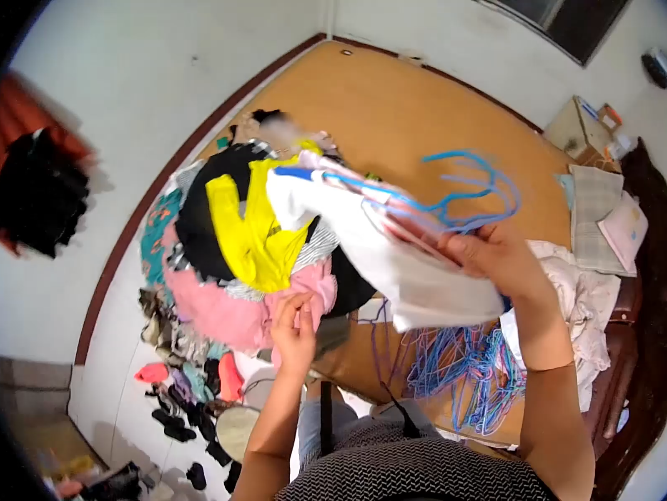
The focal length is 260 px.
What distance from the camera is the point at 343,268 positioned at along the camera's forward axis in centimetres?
85.0

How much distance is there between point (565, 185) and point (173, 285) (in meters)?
1.99

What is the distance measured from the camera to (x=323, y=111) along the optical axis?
1.00m

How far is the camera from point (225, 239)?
28.12 inches

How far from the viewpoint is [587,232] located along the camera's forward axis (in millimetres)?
900

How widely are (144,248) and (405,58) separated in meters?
2.20

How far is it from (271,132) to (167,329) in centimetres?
119.1

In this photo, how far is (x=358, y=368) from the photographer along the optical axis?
0.79m

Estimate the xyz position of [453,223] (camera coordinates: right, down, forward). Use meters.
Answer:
(0.114, -0.026, 0.225)

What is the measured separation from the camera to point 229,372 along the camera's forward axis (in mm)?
1145

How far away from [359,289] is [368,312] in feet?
0.30

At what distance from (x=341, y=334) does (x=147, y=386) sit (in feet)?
4.11

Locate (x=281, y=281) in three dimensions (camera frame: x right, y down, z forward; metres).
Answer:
(-0.164, 0.096, 0.794)

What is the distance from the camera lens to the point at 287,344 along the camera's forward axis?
0.37 meters

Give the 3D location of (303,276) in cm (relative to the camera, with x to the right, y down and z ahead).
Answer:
(-9.7, 8.4, 82.1)

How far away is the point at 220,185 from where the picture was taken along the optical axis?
2.495ft

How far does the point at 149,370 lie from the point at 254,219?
48.32 inches

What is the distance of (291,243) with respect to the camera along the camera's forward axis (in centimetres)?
78.1
